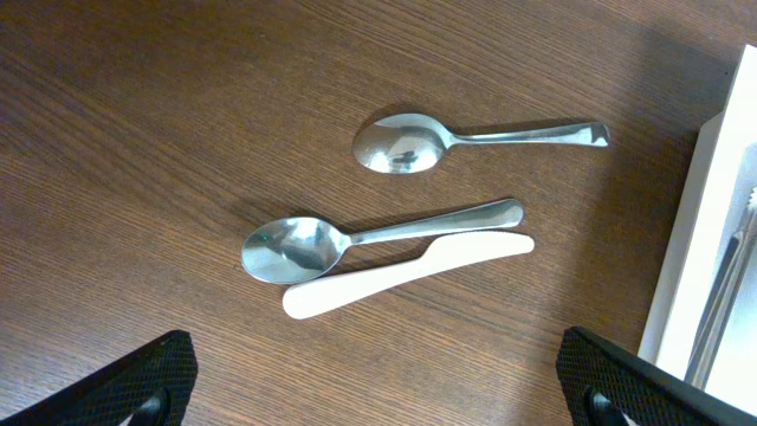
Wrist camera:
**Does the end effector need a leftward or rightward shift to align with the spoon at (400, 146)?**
right

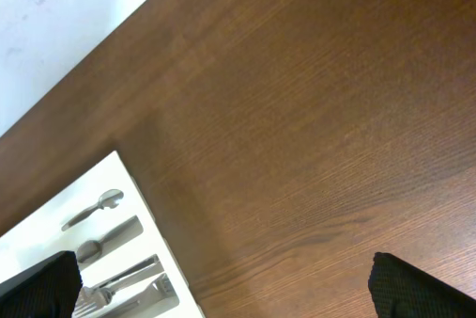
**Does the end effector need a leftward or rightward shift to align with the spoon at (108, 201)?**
left

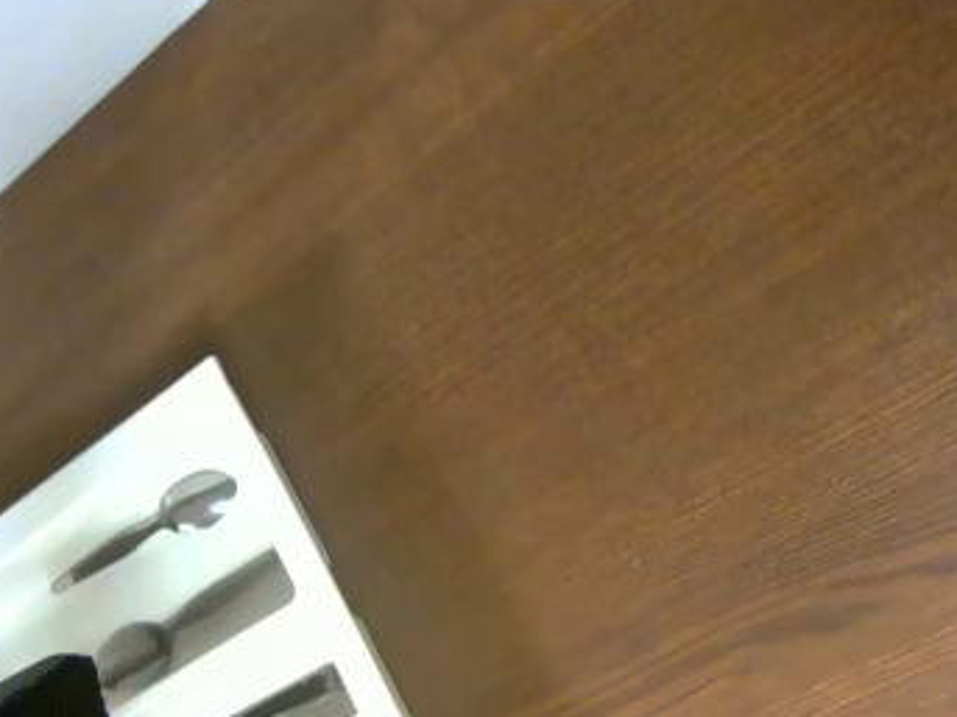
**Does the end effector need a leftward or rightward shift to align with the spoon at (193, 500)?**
left

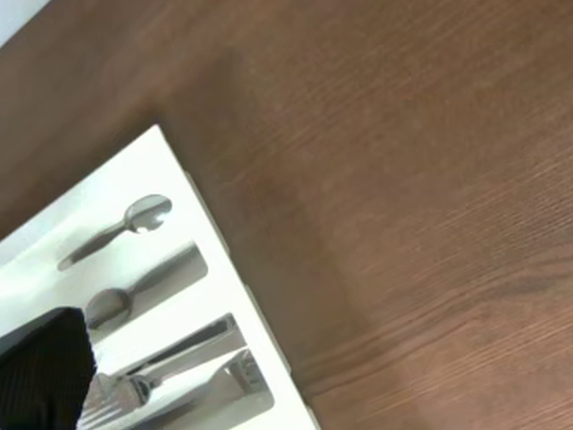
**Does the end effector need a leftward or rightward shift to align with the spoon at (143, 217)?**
left

